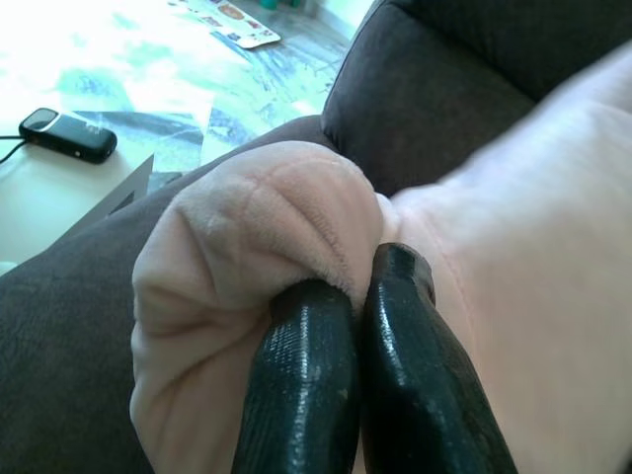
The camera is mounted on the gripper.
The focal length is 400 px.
**depth of the plush ear at column 262, row 223
Answer in inches.**
2.9

**depth from camera for point column 434, row 46
Answer in inches.**
18.3

**depth check: point column 94, row 286 beyond point column 108, row 230?**
Nope

**Tell me how far into the scene point column 94, row 431 sits, measured from the camera. Answer in inches.**
8.2

**Distance between point column 94, row 431 and the plush ear at column 262, row 223 please
Answer in inches.**
7.9

